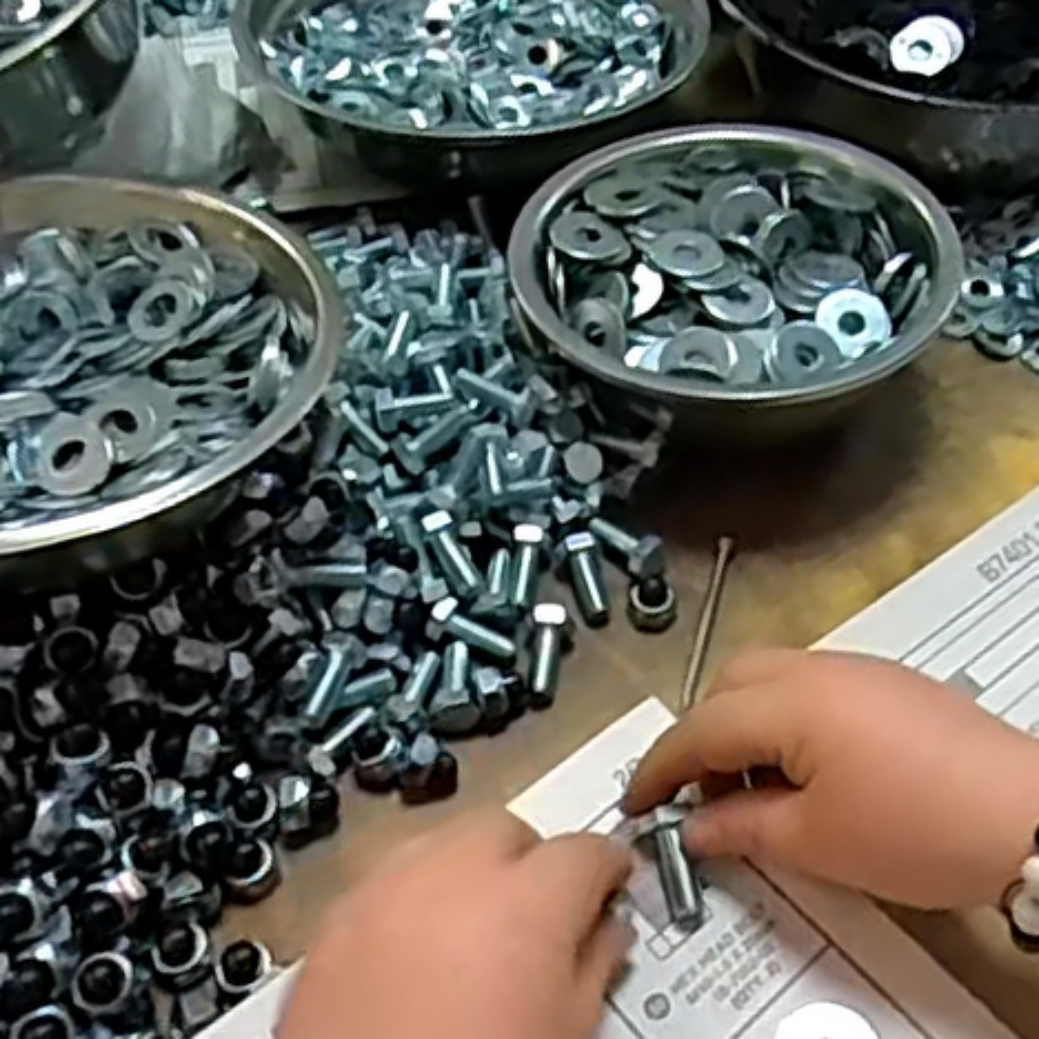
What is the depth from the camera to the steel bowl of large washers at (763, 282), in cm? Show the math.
Edges: (505, 273), (964, 273)
True span across the view ~ 19.1 cm
Span in the image = 964 - 505 = 459 px
Focal length ~ 1270 px
Depth = focal length * true span / span in the image = 1270 * 19.1 / 459 = 52.8 cm
